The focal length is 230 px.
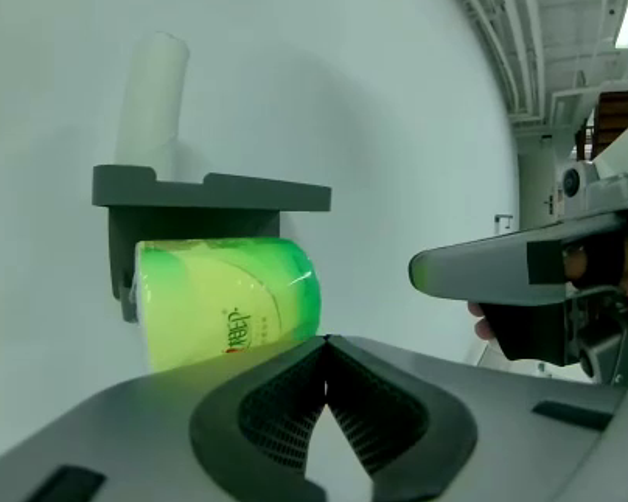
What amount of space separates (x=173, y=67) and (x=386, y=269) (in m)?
0.397

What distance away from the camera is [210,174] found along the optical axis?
120mm

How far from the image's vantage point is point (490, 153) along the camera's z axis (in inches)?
38.76

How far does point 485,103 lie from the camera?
0.950 meters

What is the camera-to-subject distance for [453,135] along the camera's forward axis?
580 mm

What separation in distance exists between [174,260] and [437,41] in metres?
0.880

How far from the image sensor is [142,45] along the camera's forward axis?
9.0 cm

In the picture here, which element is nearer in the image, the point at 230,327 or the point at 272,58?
the point at 230,327

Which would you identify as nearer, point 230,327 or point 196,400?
point 196,400

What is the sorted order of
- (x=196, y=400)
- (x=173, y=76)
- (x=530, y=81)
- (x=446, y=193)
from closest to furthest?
(x=196, y=400), (x=173, y=76), (x=446, y=193), (x=530, y=81)

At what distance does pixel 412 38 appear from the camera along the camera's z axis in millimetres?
397

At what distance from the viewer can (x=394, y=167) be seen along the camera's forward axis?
38.7 centimetres

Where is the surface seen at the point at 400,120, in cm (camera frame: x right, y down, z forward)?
(16.5, -24.7, 38.6)

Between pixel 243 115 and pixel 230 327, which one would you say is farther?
pixel 243 115

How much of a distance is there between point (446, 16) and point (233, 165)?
3.604 feet

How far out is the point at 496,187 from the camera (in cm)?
112.0

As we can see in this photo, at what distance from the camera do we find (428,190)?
0.486m

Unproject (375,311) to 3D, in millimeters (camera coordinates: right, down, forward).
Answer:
(106, 107, 401)

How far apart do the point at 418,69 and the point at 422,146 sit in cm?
20.3

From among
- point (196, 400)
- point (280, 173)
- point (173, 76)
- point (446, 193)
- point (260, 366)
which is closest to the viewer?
point (196, 400)

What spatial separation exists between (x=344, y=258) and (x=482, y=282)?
0.850ft

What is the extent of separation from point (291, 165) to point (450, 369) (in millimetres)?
241

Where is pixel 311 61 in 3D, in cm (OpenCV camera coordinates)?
(-0.6, -24.3, 24.4)
